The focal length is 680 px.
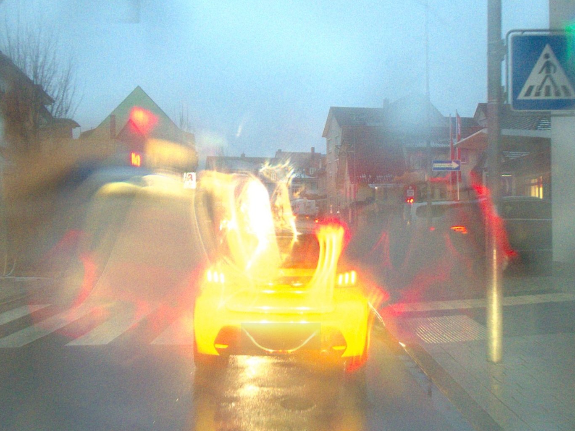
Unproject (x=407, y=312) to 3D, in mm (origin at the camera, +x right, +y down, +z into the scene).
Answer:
(1858, 1425, 10504)

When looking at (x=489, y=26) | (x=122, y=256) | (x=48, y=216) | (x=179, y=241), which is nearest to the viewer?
(x=489, y=26)

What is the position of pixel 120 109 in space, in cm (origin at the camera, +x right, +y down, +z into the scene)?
(-1694, -1029, 6896)

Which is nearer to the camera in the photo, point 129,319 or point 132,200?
point 129,319

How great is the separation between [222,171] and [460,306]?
46.9m

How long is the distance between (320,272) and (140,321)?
4.42m

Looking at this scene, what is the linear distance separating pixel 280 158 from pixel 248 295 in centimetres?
120

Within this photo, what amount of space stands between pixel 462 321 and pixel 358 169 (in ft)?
174

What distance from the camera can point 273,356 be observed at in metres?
5.94

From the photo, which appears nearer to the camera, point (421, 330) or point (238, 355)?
point (238, 355)

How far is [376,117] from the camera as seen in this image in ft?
256

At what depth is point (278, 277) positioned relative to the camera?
6.06 meters

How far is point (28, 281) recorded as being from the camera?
15.6 metres

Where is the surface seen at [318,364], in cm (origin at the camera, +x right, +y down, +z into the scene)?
(27, 124, 594)

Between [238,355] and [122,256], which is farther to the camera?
[122,256]

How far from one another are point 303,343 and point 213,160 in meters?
51.1

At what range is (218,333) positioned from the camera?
233 inches

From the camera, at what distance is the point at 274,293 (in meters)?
6.01

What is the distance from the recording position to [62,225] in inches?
1372

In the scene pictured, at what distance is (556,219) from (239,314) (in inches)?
389

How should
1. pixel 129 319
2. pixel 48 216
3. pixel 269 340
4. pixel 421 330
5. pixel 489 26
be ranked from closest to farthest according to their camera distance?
1. pixel 269 340
2. pixel 489 26
3. pixel 421 330
4. pixel 129 319
5. pixel 48 216

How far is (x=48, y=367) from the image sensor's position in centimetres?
682

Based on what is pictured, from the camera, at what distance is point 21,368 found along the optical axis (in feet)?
22.3
